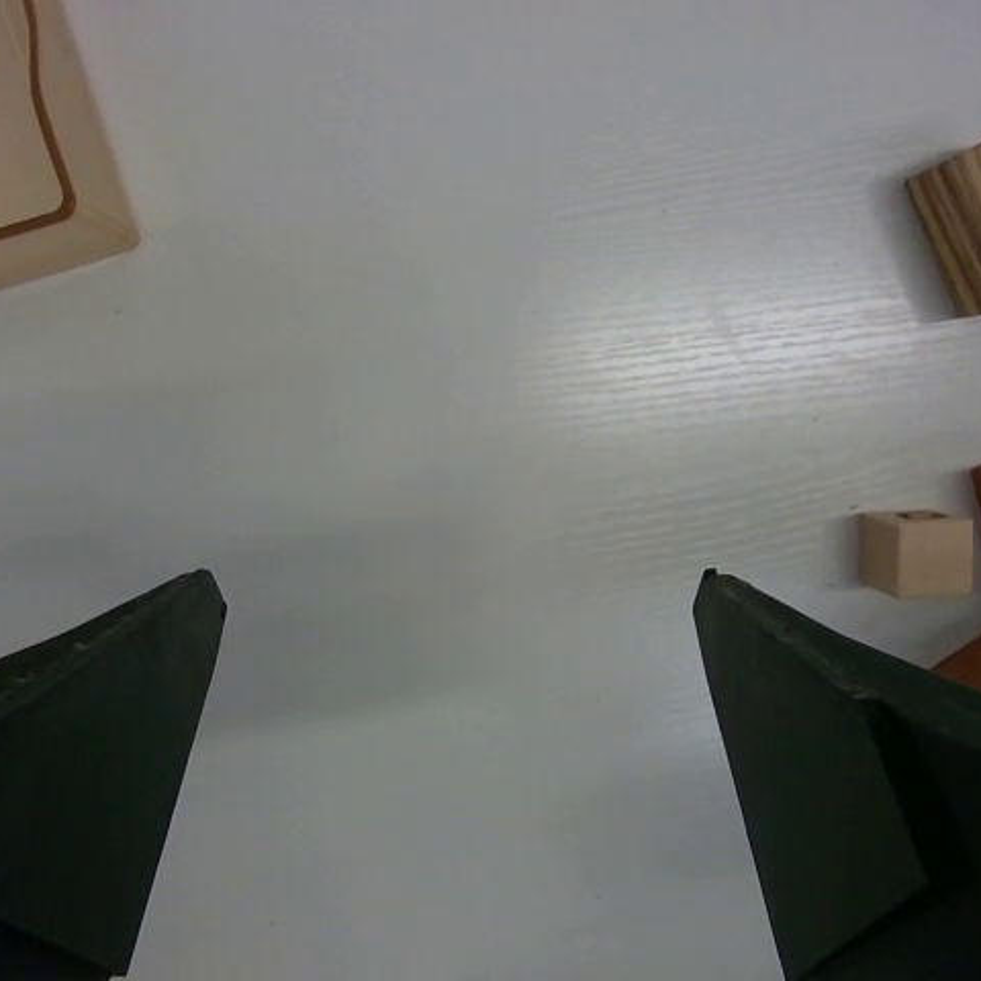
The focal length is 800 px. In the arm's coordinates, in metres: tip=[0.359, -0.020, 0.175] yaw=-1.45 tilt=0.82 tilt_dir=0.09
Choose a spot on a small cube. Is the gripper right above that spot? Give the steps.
Small cube: pixel (916, 552)
Where the gripper would land: (457, 515)
Gap right in the picture ≈ 0.172 m
Gap up in the picture ≈ -0.014 m
Picture right, in the arm's axes = (cos(yaw), sin(yaw)) = (cos(-1.45), sin(-1.45)) = (0.121, -0.993)
Picture up, in the arm's axes = (-sin(yaw), cos(yaw)) = (0.993, 0.121)
Move = gap right · picture right + gap up · picture up = 0.172 · (0.121, -0.993) + (-0.014) · (0.993, 0.121) = (0.007, -0.172) m
New position = tip + move = (0.359, -0.020) + (0.007, -0.172) = (0.366, -0.192) m
Distance to move = √(0.007² + (-0.172)²) = 0.172 m
Lined up (within 0.02 m)? 0.172 ≥ 0.02, so no
